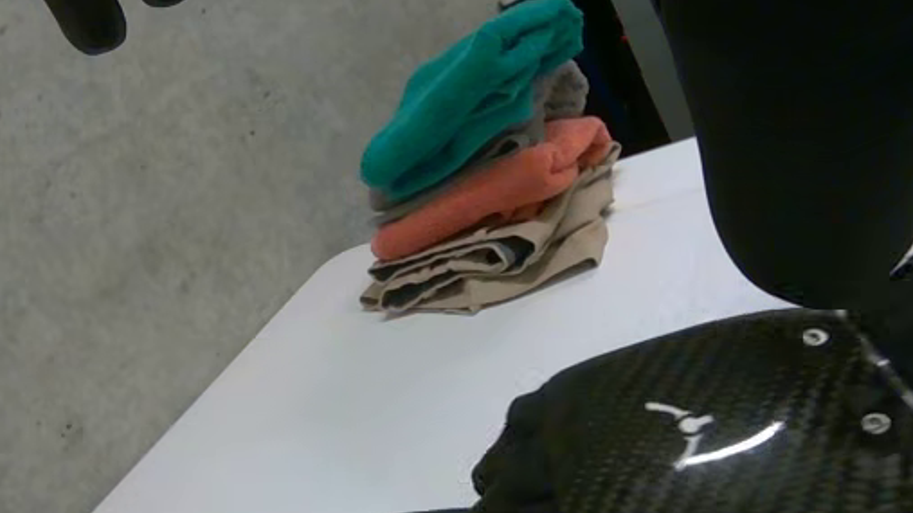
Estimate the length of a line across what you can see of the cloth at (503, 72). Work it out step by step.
Real span ≈ 23.6 cm
Opposite edges: (362, 174), (581, 16)
Apparent span = √((581 - 362)² + (174 - 16)²) = 270 px
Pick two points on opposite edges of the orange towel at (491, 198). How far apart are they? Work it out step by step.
Real span ≈ 23.2 cm
Opposite edges: (396, 259), (605, 128)
Apparent span = √((605 - 396)² + (259 - 128)²) = 247 px
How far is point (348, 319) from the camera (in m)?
0.76
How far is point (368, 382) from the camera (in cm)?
60.9
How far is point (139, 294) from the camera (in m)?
0.78
